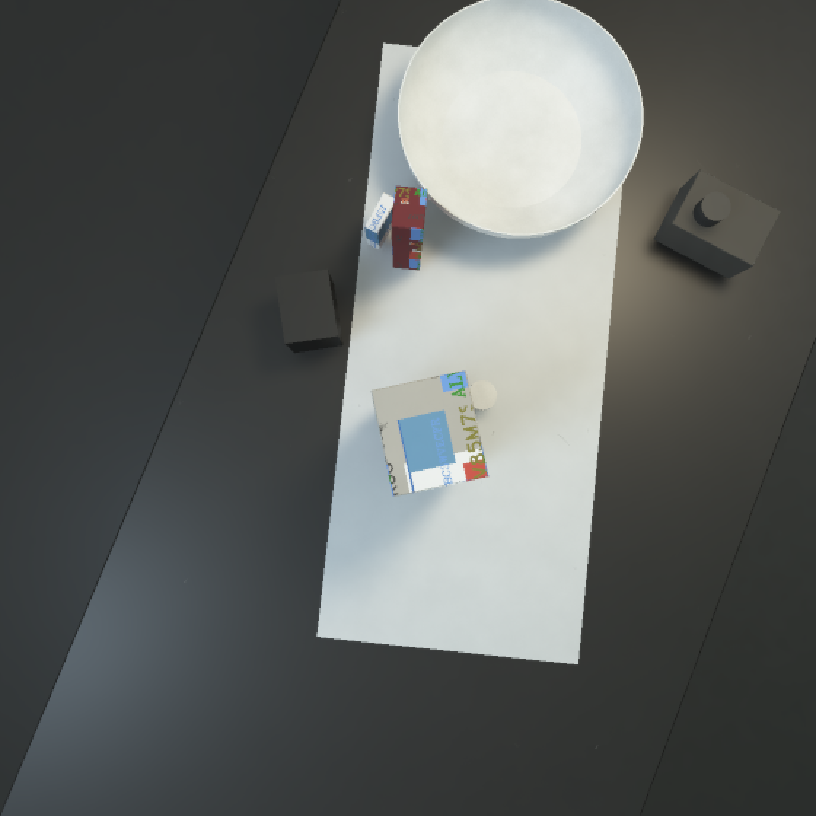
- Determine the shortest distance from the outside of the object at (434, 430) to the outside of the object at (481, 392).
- About 14 millimeters.
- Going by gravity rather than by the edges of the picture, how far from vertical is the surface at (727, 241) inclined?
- About 89°.
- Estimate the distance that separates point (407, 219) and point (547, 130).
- About 205 millimeters.
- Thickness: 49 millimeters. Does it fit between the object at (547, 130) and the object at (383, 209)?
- No.
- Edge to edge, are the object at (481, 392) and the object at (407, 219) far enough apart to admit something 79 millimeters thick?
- Yes.
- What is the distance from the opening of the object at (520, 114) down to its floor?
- About 49 millimeters.
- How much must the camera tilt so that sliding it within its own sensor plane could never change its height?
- About 3°.
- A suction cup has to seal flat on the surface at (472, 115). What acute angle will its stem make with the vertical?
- About 0°.
